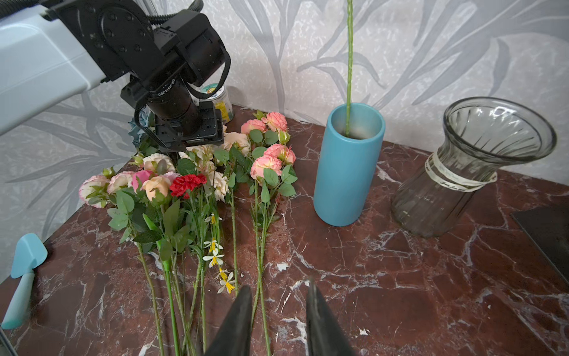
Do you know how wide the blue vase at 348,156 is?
around 8.0 cm
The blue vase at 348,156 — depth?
around 25.6 cm
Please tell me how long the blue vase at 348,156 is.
around 21.4 cm
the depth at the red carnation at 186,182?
around 40.2 cm
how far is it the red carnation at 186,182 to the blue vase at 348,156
around 31.2 cm
